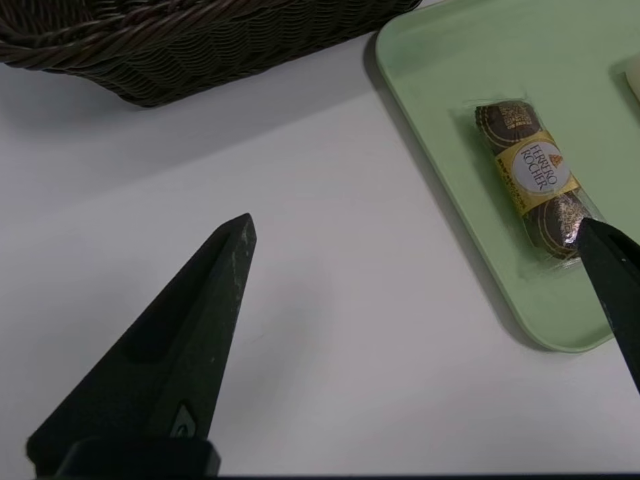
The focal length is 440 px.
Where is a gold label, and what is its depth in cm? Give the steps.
Position in the image: (538, 178)
Opposite edges: (520, 142), (549, 199)
Size in pixels = sqrt((549 - 520)^2 + (199 - 142)^2) = 64 px
Real size: about 4.2 cm
Depth = focal length * real size / size in pixels = 440 * 4.2 / 64 = 28.9 cm
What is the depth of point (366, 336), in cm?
26.7
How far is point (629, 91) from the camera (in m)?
0.332
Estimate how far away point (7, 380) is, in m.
0.247
